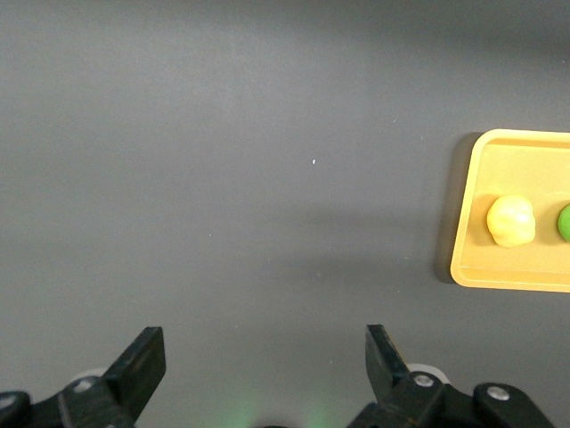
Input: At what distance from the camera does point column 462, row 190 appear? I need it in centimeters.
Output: around 57.6 cm
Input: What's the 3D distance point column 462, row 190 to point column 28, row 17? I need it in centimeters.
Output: around 73.4 cm
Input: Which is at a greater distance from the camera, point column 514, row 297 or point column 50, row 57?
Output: point column 514, row 297
